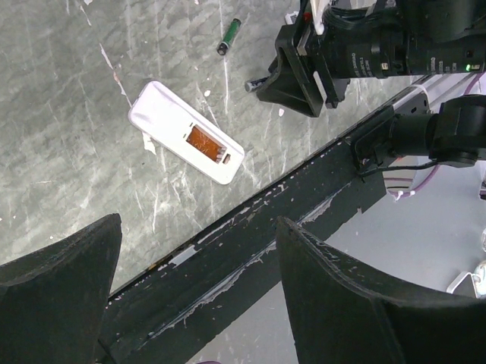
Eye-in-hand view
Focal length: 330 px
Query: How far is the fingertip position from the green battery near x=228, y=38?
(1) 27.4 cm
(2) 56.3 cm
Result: 1
